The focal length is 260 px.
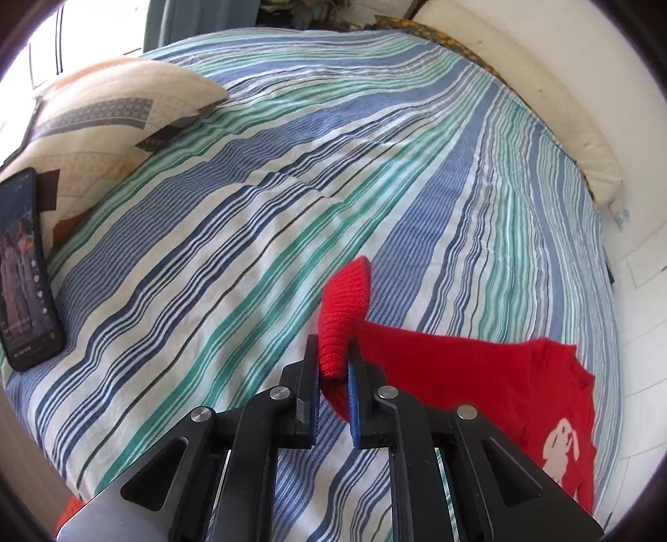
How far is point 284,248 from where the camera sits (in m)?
0.193

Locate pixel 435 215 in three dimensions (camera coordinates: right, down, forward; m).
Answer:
(0.123, -0.072, 0.280)

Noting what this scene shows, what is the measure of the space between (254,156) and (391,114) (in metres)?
0.281

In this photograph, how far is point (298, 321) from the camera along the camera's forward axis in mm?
172

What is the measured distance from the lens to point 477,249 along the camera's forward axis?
11.10 inches

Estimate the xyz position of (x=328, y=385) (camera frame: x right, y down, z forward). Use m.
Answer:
(-0.001, 0.042, 0.092)

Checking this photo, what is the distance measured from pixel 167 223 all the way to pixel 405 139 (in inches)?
13.77

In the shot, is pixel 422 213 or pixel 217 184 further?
pixel 422 213

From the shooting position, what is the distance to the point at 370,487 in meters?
0.134

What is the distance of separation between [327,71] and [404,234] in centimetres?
39.4

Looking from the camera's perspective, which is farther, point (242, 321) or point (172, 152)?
point (172, 152)

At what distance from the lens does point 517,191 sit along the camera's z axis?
0.473m

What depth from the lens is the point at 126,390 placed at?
107 mm

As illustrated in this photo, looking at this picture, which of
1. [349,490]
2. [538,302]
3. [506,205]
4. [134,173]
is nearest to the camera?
[349,490]

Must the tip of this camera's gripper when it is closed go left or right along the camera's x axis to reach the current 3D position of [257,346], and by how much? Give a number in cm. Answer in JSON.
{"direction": "left", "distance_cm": 4.7}

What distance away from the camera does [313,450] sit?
0.454 feet

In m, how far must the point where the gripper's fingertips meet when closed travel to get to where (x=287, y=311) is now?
0.053

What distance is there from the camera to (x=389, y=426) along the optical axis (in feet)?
0.212

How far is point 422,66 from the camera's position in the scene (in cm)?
71.8

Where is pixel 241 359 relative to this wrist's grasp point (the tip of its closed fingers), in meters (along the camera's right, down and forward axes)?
(-0.056, 0.017, 0.018)

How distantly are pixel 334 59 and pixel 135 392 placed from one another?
2.379 feet

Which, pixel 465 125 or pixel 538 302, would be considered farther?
pixel 465 125

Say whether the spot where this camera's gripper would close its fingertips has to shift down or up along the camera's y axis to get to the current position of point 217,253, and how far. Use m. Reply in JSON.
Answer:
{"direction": "up", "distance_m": 0.051}

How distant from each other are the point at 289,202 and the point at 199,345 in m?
0.139

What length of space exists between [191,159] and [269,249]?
12.9 cm

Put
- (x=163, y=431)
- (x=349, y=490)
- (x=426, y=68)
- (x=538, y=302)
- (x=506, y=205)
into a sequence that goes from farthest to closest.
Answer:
1. (x=426, y=68)
2. (x=506, y=205)
3. (x=538, y=302)
4. (x=349, y=490)
5. (x=163, y=431)

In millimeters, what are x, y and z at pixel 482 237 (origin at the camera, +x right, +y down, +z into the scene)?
(205, -52, 300)
